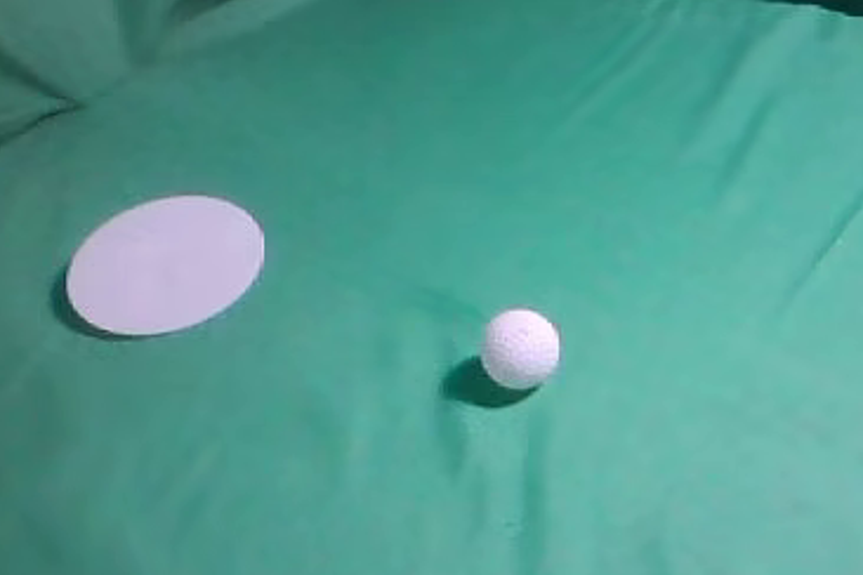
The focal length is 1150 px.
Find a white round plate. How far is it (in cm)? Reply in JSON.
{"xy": [166, 265], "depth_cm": 71.5}
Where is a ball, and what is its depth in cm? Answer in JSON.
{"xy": [522, 342], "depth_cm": 56.2}
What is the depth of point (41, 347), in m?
0.683
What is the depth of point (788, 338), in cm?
57.8
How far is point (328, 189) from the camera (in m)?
0.757
